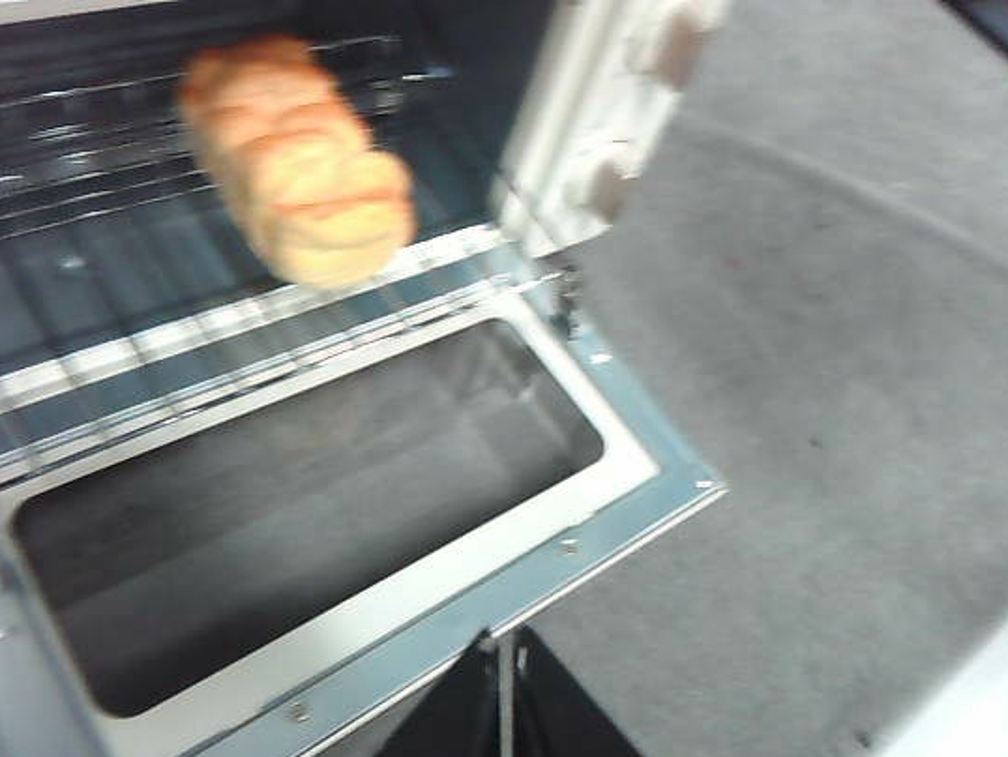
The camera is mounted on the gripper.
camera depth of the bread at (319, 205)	317 mm
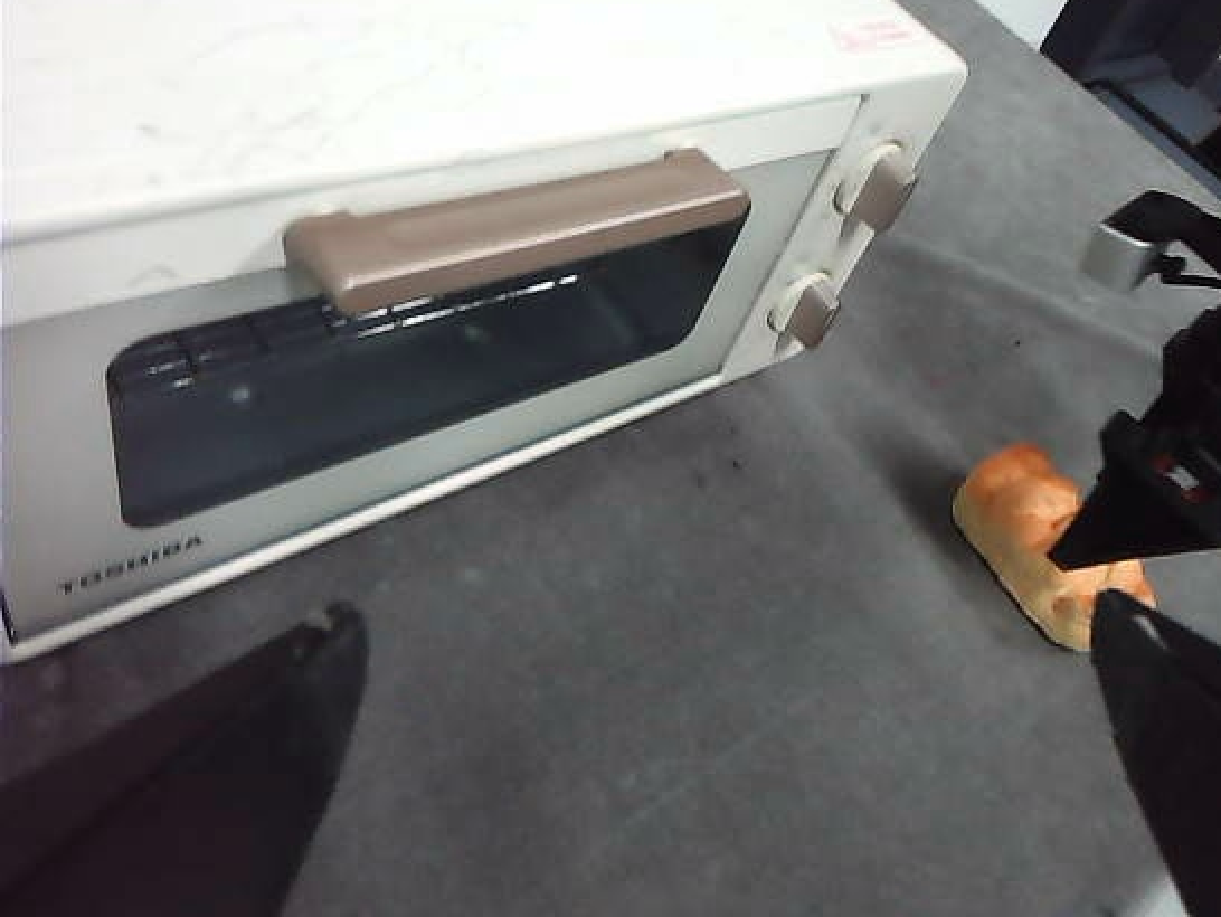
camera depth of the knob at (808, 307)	467 mm
